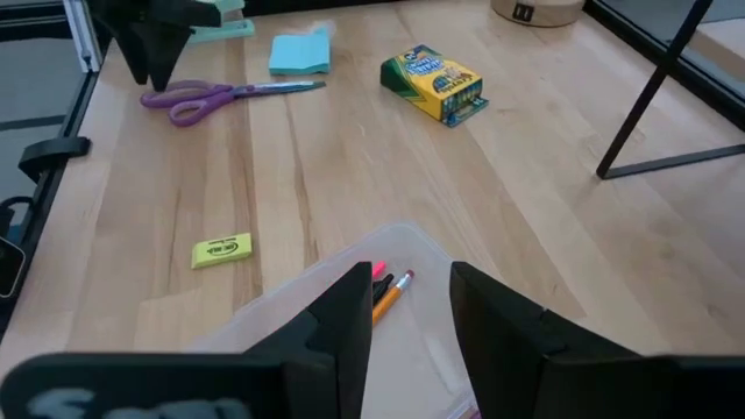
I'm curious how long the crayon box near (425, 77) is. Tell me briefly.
11.9 cm end to end.
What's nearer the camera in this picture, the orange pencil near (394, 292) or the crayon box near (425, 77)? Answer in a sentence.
That would be the orange pencil.
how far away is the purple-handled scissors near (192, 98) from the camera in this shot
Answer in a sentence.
I'd estimate 42.9 cm.
